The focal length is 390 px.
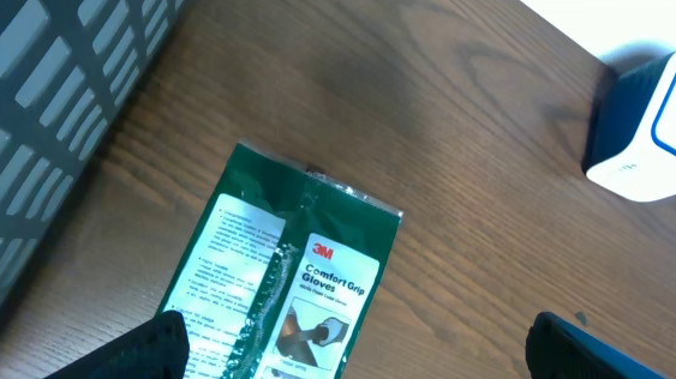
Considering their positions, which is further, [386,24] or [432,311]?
[386,24]

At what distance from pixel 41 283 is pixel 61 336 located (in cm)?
3.5

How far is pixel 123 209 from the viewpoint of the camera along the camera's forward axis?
0.26m

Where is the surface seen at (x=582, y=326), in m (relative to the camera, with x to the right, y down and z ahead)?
(0.230, 0.129, 0.351)

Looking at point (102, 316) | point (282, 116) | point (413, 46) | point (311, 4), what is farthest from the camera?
point (413, 46)

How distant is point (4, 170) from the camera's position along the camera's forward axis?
5.57 inches

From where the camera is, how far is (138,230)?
0.863 feet

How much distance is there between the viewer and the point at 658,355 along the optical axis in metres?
0.37

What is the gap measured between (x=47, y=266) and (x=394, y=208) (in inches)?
9.42

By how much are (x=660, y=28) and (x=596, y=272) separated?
0.818 ft

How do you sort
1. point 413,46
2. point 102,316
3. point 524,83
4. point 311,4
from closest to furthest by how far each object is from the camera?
point 102,316 < point 311,4 < point 413,46 < point 524,83

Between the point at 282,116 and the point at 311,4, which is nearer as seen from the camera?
the point at 282,116

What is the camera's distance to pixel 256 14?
31.7 centimetres

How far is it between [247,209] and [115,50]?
0.419 ft

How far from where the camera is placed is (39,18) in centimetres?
12.0

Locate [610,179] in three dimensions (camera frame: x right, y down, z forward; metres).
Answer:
(0.271, -0.010, 0.374)

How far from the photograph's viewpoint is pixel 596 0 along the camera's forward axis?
37.4cm

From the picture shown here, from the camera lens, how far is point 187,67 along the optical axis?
29.4cm

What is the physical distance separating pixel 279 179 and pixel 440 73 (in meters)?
0.18

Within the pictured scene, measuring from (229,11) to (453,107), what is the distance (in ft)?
0.68

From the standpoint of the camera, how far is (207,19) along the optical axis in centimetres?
30.5

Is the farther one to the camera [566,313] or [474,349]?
[566,313]

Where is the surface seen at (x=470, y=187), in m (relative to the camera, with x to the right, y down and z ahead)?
(0.118, -0.002, 0.344)
